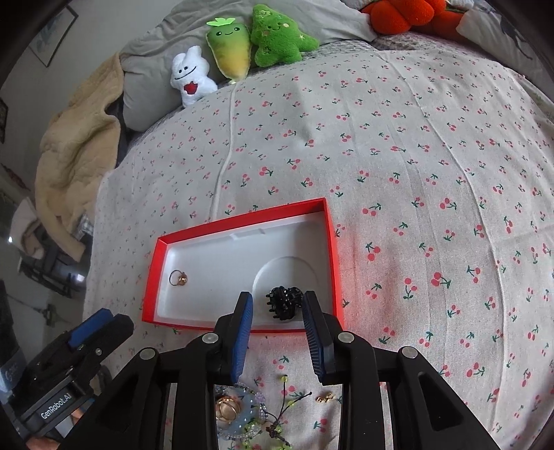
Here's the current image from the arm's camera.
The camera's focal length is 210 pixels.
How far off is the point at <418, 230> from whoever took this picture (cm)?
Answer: About 15.9 cm.
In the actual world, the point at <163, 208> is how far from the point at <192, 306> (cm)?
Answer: They're about 20.4 cm apart.
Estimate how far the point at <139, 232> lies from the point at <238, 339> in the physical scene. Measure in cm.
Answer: Roughly 34.8 cm in a straight line.
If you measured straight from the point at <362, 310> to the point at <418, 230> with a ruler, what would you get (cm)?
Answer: About 8.6 cm, straight-line.
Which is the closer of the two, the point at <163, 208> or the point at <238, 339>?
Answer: The point at <238, 339> sits closer.
